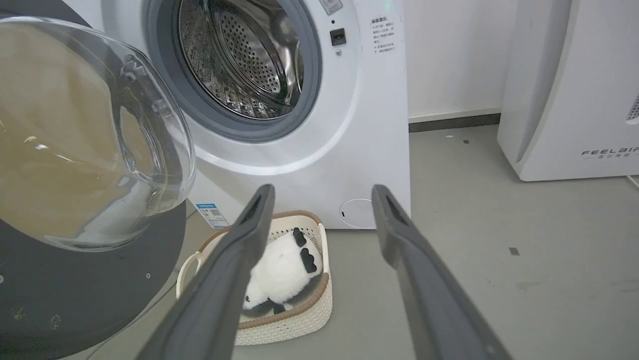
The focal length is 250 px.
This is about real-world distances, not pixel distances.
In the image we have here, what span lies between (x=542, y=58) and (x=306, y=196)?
23.34 inches

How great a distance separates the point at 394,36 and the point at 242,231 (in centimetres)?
37.2

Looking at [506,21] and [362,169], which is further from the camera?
[506,21]

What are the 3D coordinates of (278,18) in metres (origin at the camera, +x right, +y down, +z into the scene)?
(-0.116, -0.460, 0.712)

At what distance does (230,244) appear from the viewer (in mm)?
79

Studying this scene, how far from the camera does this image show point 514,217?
1.954 feet

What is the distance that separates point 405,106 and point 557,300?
1.530ft

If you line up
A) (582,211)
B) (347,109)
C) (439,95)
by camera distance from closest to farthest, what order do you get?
(347,109)
(582,211)
(439,95)

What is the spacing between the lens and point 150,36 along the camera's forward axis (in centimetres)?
44.6

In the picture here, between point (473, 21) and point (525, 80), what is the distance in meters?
0.275

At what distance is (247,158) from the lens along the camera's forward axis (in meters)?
0.588

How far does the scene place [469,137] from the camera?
885 millimetres

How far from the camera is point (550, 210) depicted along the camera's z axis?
58.4 centimetres

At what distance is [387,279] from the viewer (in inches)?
21.95

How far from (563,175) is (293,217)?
705mm

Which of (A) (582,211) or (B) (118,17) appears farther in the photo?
(A) (582,211)

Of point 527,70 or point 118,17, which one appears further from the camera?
point 527,70

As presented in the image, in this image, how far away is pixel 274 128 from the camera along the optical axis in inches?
20.37

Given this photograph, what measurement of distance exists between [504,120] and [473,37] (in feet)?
0.904

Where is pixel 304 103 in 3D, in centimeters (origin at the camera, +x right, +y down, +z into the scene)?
(-2.7, -13.8, 46.5)

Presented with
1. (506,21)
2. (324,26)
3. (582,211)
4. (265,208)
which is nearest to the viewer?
(265,208)

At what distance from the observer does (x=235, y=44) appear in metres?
0.729

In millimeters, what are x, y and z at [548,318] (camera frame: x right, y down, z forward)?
(417, 259, 421)
